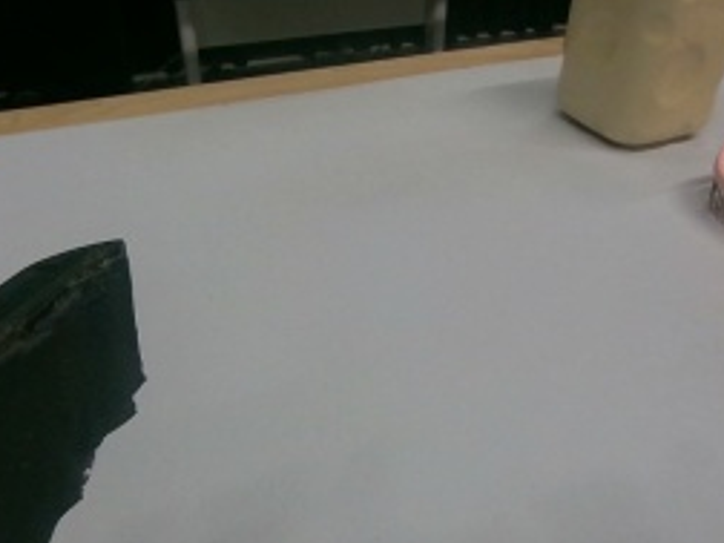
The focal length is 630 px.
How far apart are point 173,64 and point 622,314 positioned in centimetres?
171.5

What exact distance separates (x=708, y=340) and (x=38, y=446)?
255 millimetres

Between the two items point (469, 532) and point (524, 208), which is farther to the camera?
point (524, 208)

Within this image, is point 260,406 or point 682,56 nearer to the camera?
point 260,406

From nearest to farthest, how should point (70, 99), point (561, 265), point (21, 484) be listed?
1. point (21, 484)
2. point (561, 265)
3. point (70, 99)

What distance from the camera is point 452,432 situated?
0.217 metres

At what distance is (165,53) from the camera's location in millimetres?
1721

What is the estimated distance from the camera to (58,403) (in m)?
0.076

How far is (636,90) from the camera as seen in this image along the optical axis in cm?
36.4

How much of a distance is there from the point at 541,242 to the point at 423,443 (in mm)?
138

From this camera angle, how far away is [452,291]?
0.279 metres

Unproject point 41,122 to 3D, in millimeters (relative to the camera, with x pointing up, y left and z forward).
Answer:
(108, 231, 453)

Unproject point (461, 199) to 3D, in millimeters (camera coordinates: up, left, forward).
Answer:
(40, -55, 343)

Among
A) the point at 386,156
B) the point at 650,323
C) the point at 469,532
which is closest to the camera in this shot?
the point at 469,532

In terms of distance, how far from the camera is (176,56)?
68.34 inches

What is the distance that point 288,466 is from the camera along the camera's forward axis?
0.678 feet

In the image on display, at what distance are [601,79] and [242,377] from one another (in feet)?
0.949

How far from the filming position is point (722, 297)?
0.905 feet

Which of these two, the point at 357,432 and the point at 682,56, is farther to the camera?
the point at 682,56

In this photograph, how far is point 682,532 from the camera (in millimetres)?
187

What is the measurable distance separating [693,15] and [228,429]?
0.328m

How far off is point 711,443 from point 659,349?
0.046 m

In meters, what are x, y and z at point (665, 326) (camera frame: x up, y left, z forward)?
(-0.023, -0.129, 0.261)
